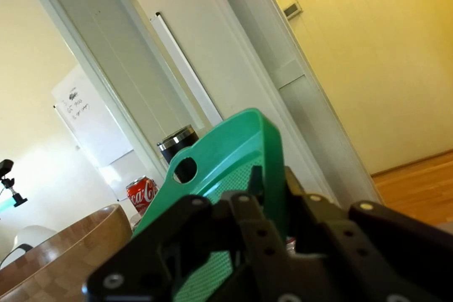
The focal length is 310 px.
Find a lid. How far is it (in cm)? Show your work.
Pixel: (172, 139)
Edge pixels: (158, 147), (192, 128)
Size in pixels = √((192 − 158)² + (147 − 128)²) = 39 px
Real size ≈ 8.2 cm
Depth = focal length × real size ÷ size in pixels = 310 × 8.2 ÷ 39 = 65.2 cm
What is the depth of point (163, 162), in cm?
71.5
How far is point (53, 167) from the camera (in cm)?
241.3
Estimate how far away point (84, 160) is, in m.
2.256
